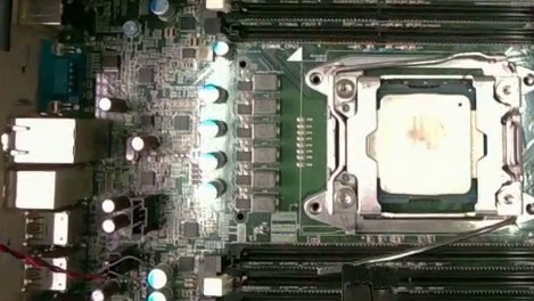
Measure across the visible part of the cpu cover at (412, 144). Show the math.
Physical span ≈ 8.3 cm
Opposite edges: (327, 146), (522, 143)
Span in the image = sqrt((522 - 327)^2 + (146 - 143)^2) = 195 px
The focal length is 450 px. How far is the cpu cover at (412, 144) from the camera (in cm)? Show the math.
Distance from the camera = focal length * physical span / span in the image = 450 * 8.3 / 195 = 19.2 cm
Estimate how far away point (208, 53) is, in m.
0.197
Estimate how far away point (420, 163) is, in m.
0.189
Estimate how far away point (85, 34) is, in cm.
19.6
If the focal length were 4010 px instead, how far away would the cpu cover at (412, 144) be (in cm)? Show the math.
Distance from the camera = focal length * physical span / span in the image = 4010 * 8.3 / 195 = 170.7 cm
